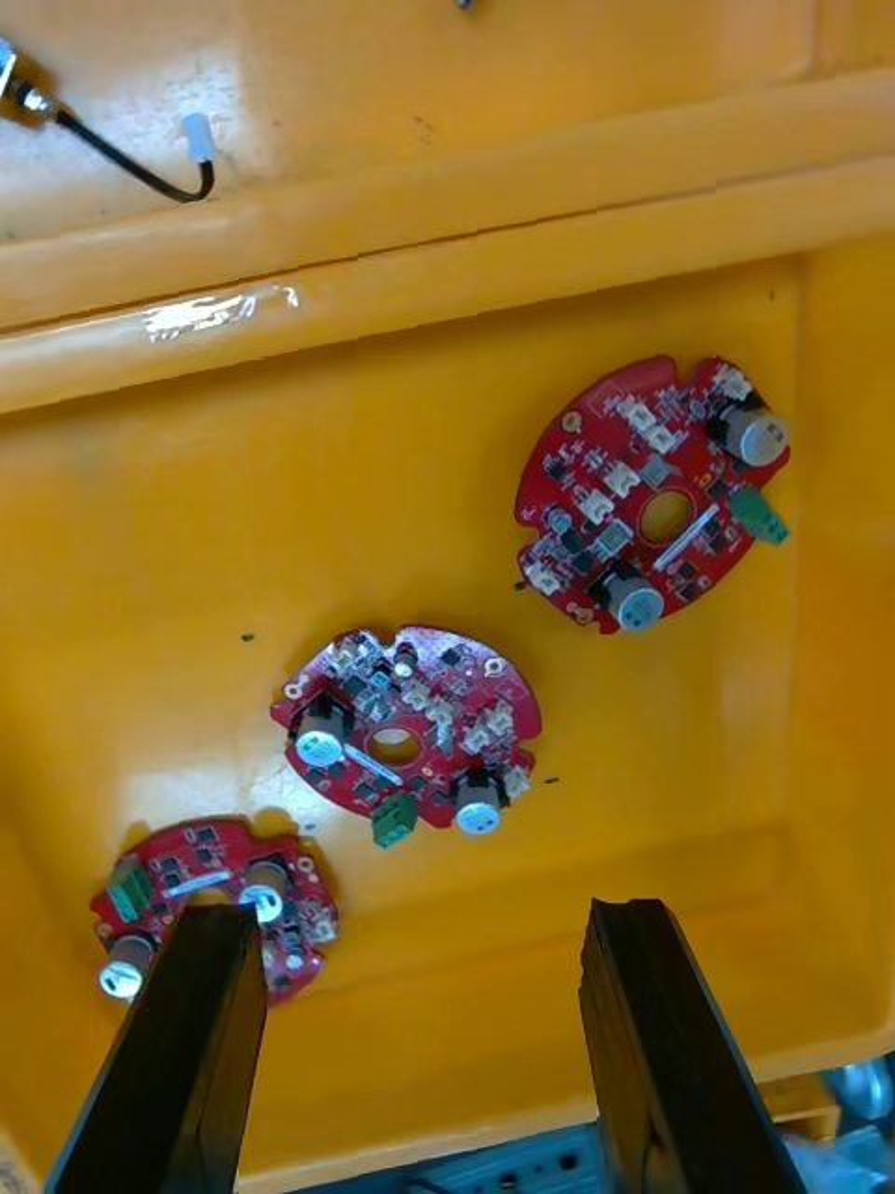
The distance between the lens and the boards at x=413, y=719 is 26 cm.
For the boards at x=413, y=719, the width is 9 cm.
